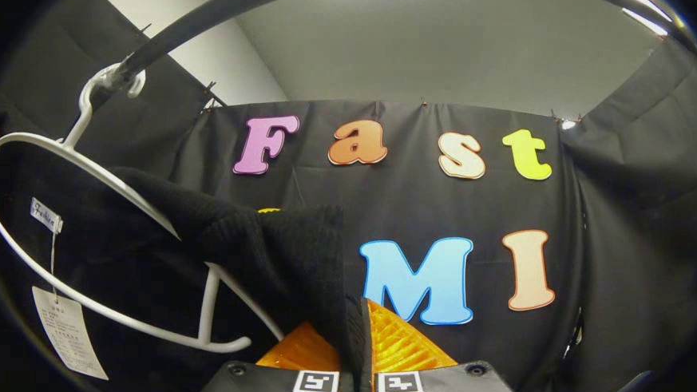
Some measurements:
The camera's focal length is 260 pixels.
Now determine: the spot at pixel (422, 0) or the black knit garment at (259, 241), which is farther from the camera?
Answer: Probably the spot at pixel (422, 0).
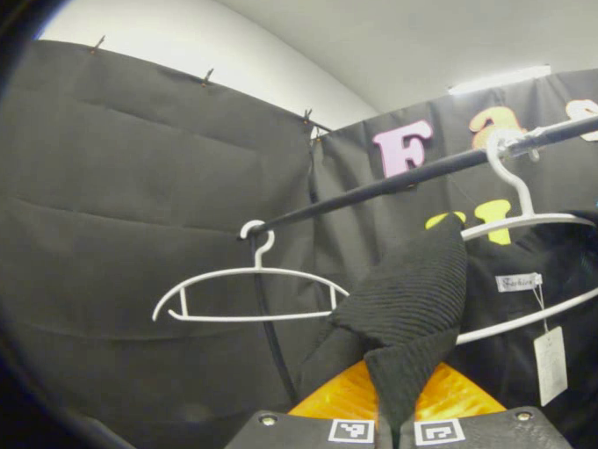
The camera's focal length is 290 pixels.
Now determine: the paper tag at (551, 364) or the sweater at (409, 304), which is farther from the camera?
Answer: Probably the paper tag.
